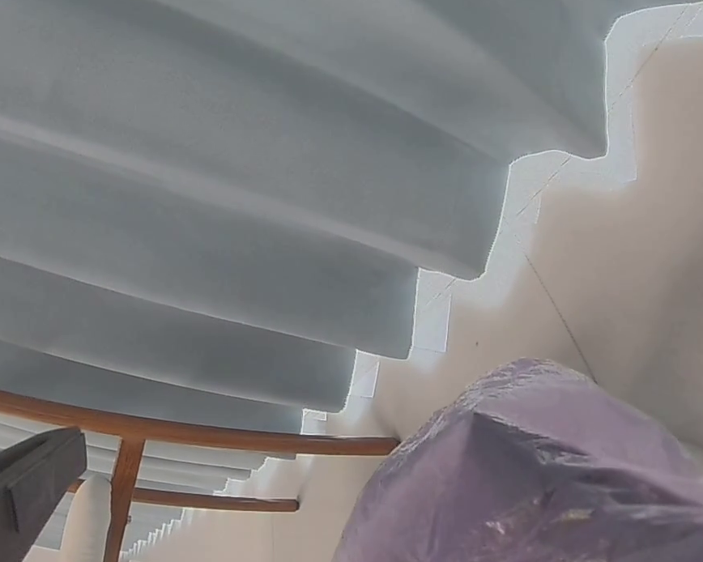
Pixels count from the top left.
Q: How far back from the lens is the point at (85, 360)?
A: 56.2 centimeters
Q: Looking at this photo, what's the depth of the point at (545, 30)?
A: 36.8 centimeters
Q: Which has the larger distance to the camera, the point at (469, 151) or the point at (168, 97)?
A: the point at (469, 151)
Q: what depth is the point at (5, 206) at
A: 37.4 centimeters
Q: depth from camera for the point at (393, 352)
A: 64.9 centimeters
